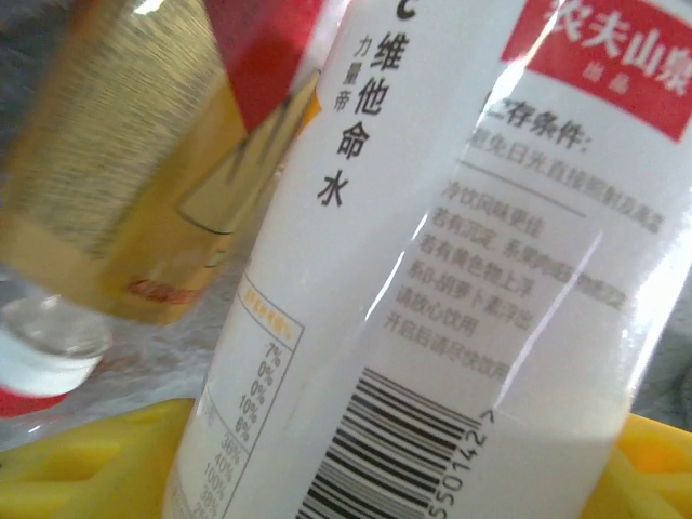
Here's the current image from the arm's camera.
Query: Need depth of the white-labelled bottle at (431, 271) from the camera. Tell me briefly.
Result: About 48 millimetres.
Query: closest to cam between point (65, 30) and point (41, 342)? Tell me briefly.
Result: Going with point (41, 342).
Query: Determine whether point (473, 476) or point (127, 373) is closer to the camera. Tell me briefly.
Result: Point (473, 476), it seems.
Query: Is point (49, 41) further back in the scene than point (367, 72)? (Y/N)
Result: Y.
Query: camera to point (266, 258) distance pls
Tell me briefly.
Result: Roughly 61 millimetres from the viewpoint.
